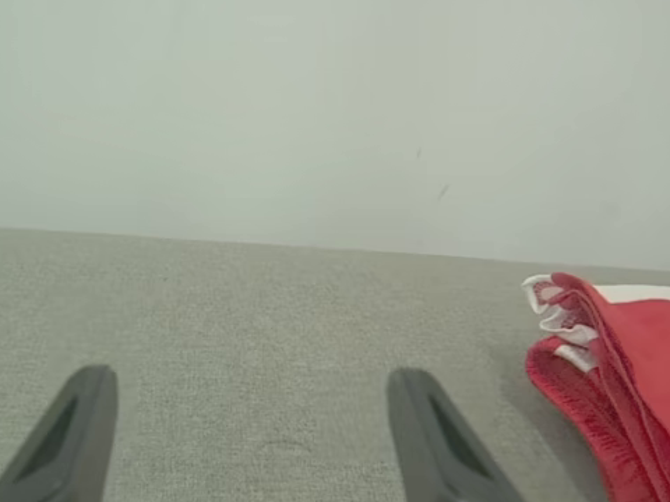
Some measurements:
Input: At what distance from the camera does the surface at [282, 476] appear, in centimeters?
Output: 25.4 cm
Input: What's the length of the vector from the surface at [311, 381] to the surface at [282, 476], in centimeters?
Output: 6.5 cm
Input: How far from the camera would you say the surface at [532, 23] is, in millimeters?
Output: 648 mm
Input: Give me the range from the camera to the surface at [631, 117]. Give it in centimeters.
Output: 70.4 cm
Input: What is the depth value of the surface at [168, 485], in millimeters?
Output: 240 mm
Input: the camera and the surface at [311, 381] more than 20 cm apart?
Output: yes
